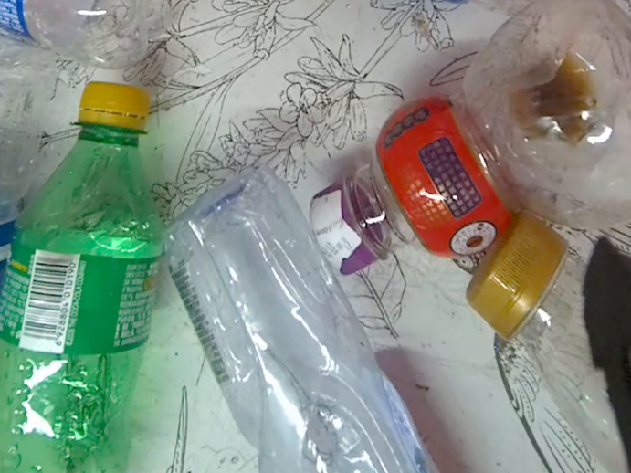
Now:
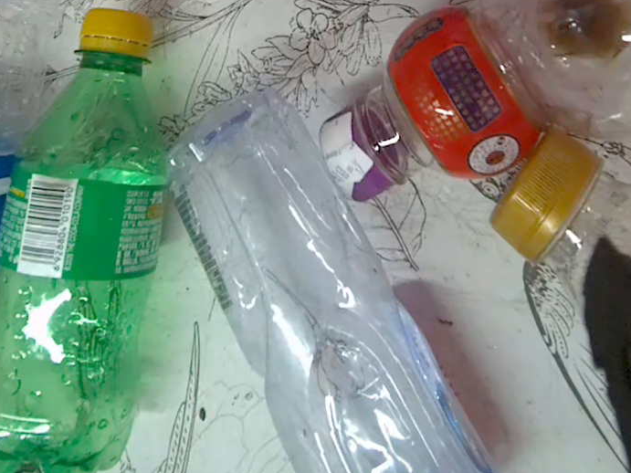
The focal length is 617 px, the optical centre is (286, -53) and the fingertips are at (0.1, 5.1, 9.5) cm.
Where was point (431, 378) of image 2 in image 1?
[409, 442]
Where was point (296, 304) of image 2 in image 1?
[282, 370]
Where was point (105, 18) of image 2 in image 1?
[105, 92]
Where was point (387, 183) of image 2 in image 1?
[372, 258]
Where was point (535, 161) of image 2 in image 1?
[509, 244]
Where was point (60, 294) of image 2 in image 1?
[59, 364]
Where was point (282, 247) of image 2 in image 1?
[270, 314]
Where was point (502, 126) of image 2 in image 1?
[482, 213]
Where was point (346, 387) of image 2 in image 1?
[329, 452]
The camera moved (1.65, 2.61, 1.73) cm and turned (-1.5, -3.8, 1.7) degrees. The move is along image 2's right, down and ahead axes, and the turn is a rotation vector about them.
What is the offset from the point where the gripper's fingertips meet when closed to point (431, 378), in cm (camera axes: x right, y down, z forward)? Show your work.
Match in image 1: (409, 442)
Lens distortion: small, but non-square pixels can throw off triangulation
Depth ≈ 21.6 cm
Right of the camera ≈ 5.1 cm
Down from the camera ≈ 14.1 cm
From the fingertips = (right, down, depth) - fingertips = (5.1, 14.1, 21.6) - (0.1, 5.1, 9.5) = (5.0, 9.0, 12.1) cm
Would closing now pinch that exact spot? no
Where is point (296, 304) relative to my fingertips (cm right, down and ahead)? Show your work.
Match in image 1: (282, 370)
Lens distortion: small, but non-square pixels can throw off triangulation
Depth ≈ 21.2 cm
Right of the camera ≈ 0.3 cm
Down from the camera ≈ 11.5 cm
From the fingertips = (right, down, depth) - fingertips = (0.3, 11.5, 21.2) - (0.1, 5.1, 9.5) = (0.2, 6.4, 11.7) cm
Would closing now pinch that exact spot? no
